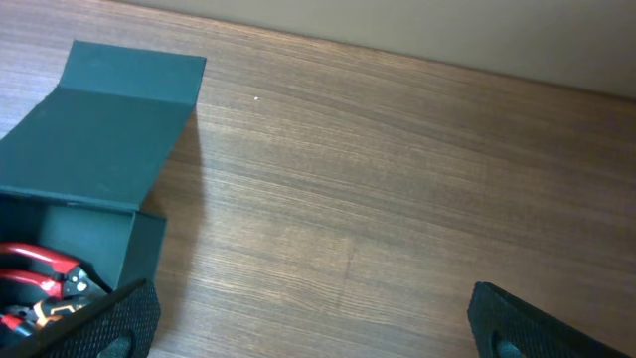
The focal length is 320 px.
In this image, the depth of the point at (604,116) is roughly 485 millimetres.
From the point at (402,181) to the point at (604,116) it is 334 millimetres.
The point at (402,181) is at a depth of 449 millimetres.
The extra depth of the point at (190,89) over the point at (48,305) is 99 millimetres.
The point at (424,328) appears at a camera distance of 406 millimetres.
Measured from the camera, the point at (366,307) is 410 millimetres away.
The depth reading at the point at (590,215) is 449 millimetres.
